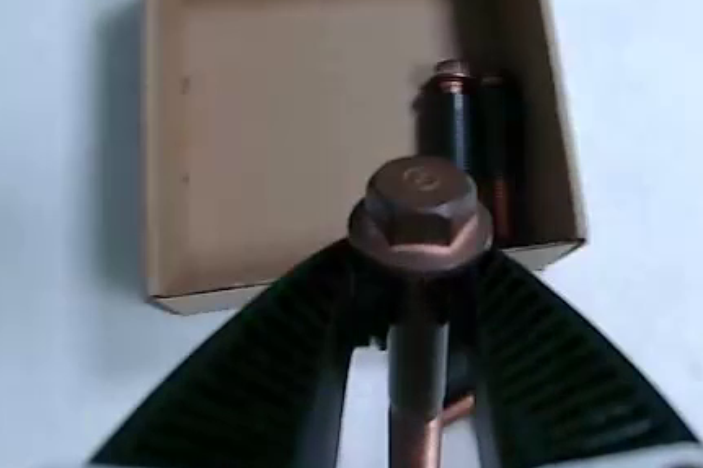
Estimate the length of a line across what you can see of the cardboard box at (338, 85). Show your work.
Actual size: about 16.0 cm
Opposite edges: (143, 110), (554, 58)
Size in the image = sqrt((554 - 143)^2 + (110 - 58)^2) = 414 px
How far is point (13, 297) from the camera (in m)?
0.288
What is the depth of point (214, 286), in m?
0.296
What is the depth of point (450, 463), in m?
0.286
